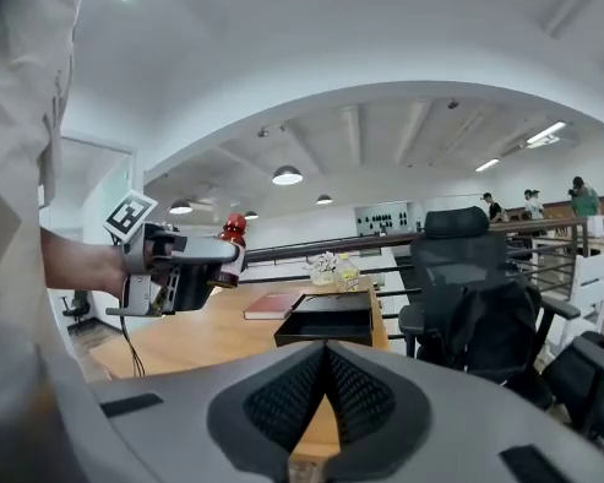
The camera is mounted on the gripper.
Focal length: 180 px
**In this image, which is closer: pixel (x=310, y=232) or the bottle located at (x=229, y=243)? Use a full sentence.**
Of pixel (x=310, y=232) and the bottle located at (x=229, y=243), the shallower in depth is the bottle located at (x=229, y=243).

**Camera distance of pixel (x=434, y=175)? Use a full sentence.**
Seen from the camera, pixel (x=434, y=175) lies at a depth of 520.1 centimeters.

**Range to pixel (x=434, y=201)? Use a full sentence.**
The camera is separated from pixel (x=434, y=201) by 524.1 centimeters.

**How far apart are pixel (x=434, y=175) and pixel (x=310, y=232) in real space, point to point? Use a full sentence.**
From pixel (x=434, y=175) to pixel (x=310, y=232) it is 489.8 centimeters.

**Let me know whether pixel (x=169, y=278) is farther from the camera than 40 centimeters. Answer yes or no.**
No

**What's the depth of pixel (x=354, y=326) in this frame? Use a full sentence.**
Pixel (x=354, y=326) is at a depth of 49.0 centimeters.

